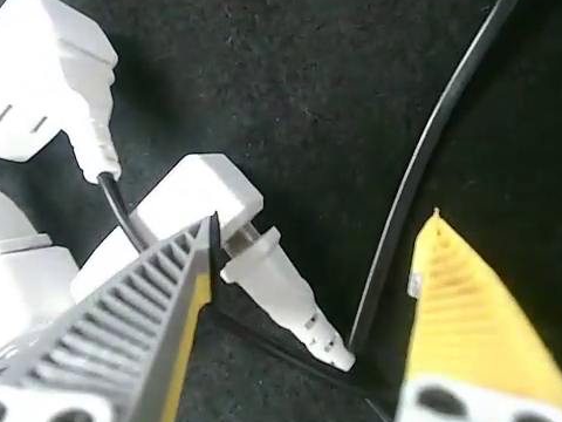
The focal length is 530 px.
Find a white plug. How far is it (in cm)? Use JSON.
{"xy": [36, 73], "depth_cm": 14.3}
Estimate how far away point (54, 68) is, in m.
0.139
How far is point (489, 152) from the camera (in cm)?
13.8
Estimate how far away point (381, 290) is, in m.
0.140
